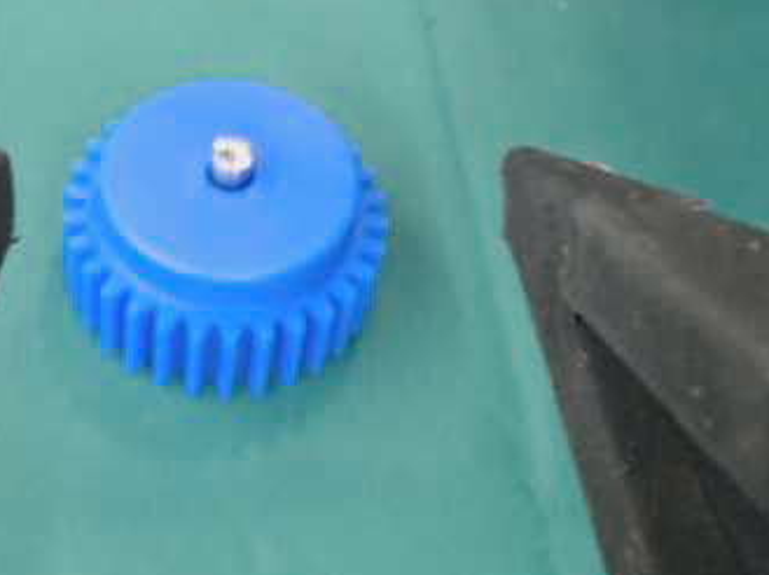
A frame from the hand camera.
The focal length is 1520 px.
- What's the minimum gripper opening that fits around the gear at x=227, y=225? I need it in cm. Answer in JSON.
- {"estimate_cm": 9.0}
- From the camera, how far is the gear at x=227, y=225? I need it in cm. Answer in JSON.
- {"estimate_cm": 40.4}
